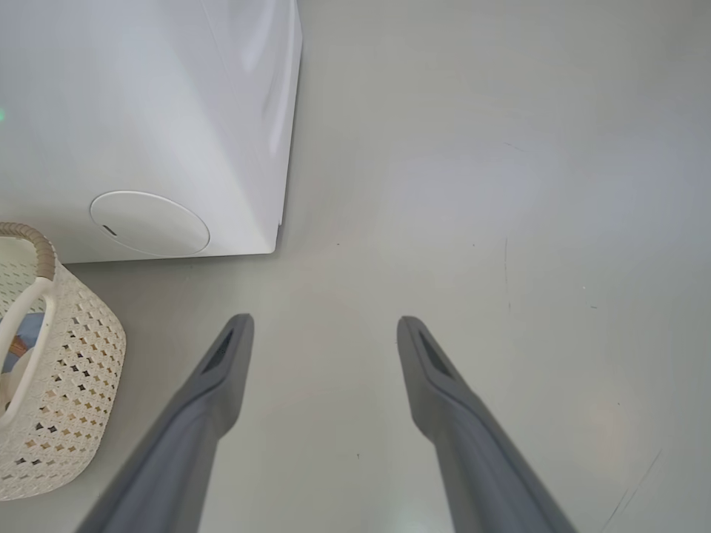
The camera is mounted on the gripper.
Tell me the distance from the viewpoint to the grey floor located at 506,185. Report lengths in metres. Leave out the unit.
0.408

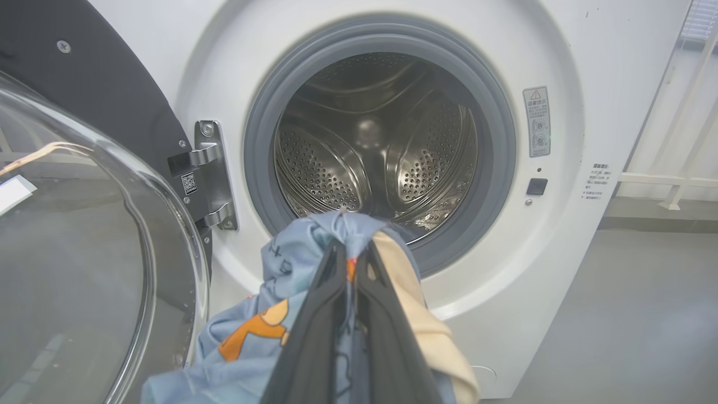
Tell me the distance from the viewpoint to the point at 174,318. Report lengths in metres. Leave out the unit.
0.206

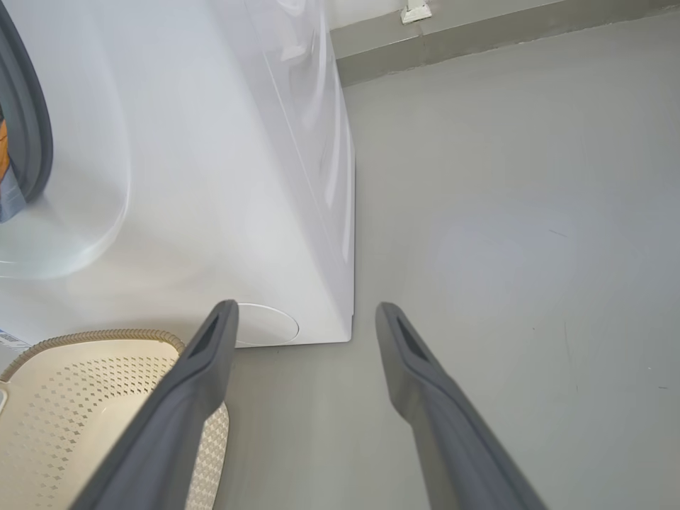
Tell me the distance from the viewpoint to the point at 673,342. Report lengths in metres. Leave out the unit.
0.369

